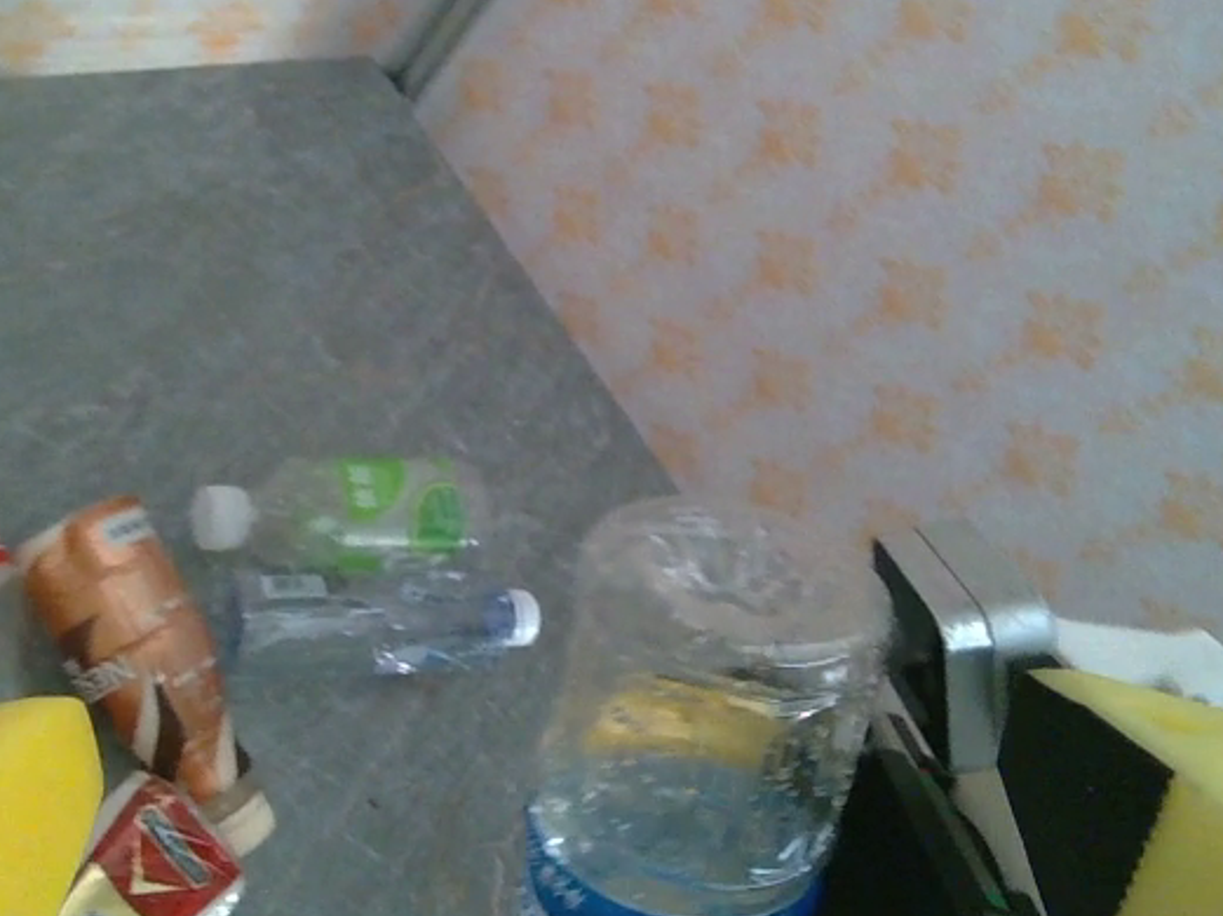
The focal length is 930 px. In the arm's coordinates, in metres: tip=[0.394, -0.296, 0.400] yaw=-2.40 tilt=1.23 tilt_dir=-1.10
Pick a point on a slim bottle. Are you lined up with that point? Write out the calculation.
Slim bottle: pixel (381, 621)
Going straight down, the gripper lands: below the image
Gap right in the image ~ 0.136 m
Gap up in the image ~ 0.165 m
Image right, in the arm's axes = (cos(yaw), sin(yaw)) = (cos(-2.40), sin(-2.40)) = (-0.737, -0.675)
Image up, in the arm's axes = (-sin(yaw), cos(yaw)) = (0.675, -0.737)
Move = gap right * image right + gap up * image up = 0.136 * (-0.737, -0.675) + 0.165 * (0.675, -0.737) = (0.011, -0.213) m
New position = tip + move = (0.394, -0.296) + (0.011, -0.213) = (0.405, -0.509) m
Length of the move = sqrt(0.011**2 + (-0.213)**2) = 0.213 m
Lined up (within 0.02 m)? 0.213 >= 0.02, so no
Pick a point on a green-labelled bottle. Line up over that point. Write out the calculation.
Green-labelled bottle: pixel (355, 508)
Going straight down, the gripper lands: below the image
Gap right in the image ~ 0.112 m
Gap up in the image ~ 0.220 m
Image right, in the arm's axes = (cos(yaw), sin(yaw)) = (cos(-2.40), sin(-2.40)) = (-0.737, -0.675)
Image up, in the arm's axes = (-sin(yaw), cos(yaw)) = (0.675, -0.737)
Move = gap right * image right + gap up * image up = 0.112 * (-0.737, -0.675) + 0.220 * (0.675, -0.737) = (0.066, -0.238) m
New position = tip + move = (0.394, -0.296) + (0.066, -0.238) = (0.460, -0.534) m
Length of the move = sqrt(0.066**2 + (-0.238)**2) = 0.247 m
Lined up before the move (within 0.02 m)? 0.247 >= 0.02, so no
